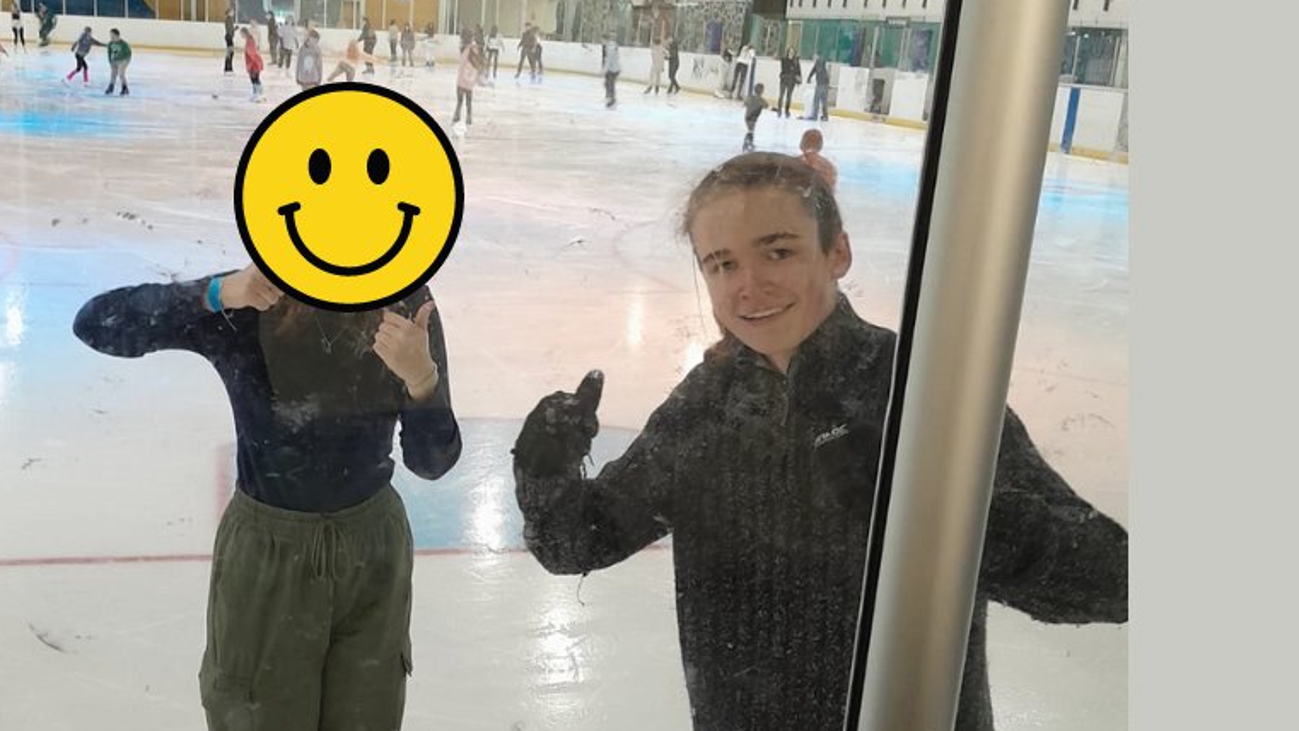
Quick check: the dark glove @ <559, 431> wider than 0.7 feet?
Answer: No.
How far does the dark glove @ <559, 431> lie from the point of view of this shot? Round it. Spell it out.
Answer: Eight feet.
